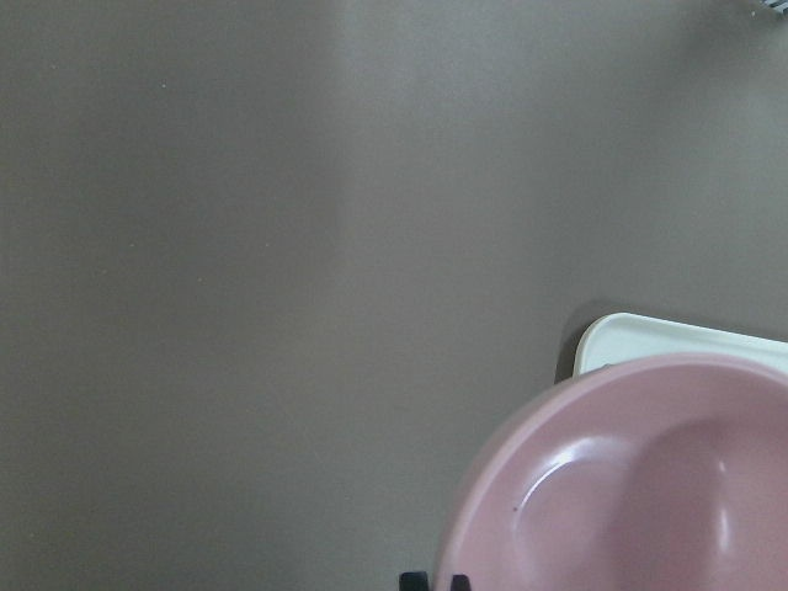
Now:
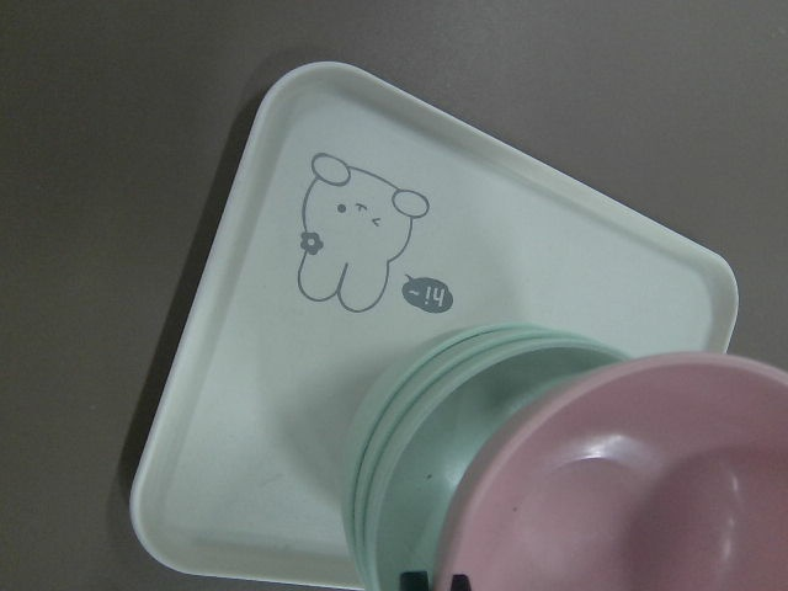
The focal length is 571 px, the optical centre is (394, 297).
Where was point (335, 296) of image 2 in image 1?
hidden
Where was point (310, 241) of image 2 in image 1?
hidden
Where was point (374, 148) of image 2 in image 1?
[633, 352]
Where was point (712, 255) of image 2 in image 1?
out of view
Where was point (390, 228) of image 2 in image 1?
hidden
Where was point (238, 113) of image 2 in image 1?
[560, 356]
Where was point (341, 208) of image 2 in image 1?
hidden
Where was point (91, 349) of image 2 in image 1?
hidden
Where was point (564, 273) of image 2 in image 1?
hidden
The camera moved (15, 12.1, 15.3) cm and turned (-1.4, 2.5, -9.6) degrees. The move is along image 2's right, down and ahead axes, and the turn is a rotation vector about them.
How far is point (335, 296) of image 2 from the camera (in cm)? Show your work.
In image 1: hidden, so can't triangulate
Depth by eye ~ 25.6 cm
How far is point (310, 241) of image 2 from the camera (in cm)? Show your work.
In image 1: hidden, so can't triangulate
Depth by eye ~ 24.9 cm
